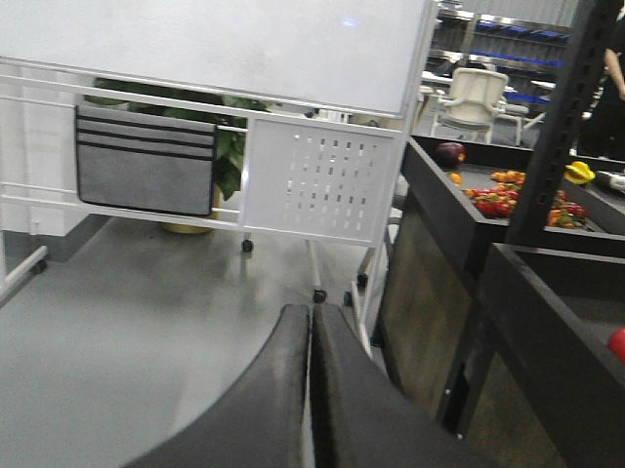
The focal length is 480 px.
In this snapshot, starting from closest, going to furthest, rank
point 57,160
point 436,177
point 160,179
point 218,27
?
point 436,177 < point 218,27 < point 160,179 < point 57,160

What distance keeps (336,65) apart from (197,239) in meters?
1.289

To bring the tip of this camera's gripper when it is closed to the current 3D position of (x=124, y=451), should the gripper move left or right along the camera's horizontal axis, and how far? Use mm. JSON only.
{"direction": "left", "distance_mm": 459}

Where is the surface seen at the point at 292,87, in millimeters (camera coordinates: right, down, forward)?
(-52, -377, 1384)

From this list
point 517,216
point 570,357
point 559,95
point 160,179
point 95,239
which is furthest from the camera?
point 95,239

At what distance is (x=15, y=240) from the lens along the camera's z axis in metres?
1.925

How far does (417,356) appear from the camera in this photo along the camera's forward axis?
1254 mm

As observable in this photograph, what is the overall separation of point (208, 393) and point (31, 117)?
116.7cm

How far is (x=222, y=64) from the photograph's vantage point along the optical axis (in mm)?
1359

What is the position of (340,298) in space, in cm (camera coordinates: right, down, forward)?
(12.4, 33.6, 202.3)

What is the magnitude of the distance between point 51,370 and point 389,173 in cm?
115.2

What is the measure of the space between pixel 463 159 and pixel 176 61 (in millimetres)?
913

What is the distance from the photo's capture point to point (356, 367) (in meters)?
0.087

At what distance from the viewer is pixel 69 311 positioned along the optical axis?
1687 mm

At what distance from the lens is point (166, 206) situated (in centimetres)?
150.3

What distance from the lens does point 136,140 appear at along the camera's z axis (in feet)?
4.666

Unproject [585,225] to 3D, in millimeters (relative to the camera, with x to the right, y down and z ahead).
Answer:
(637, 16, 1130)

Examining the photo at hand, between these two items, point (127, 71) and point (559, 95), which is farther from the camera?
point (127, 71)

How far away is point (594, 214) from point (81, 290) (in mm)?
1692

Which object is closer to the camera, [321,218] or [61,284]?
[321,218]

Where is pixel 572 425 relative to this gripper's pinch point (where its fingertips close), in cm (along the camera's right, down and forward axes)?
(28.7, 19.7, 41.2)

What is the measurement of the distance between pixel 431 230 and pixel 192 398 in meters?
0.823

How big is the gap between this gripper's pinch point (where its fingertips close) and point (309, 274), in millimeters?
2080

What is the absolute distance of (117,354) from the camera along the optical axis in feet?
5.005

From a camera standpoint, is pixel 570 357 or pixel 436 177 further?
pixel 436 177

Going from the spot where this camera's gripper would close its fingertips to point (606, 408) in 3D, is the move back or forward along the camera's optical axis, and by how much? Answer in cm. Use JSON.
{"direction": "forward", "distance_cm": 36.3}

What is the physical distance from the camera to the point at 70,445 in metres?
1.200
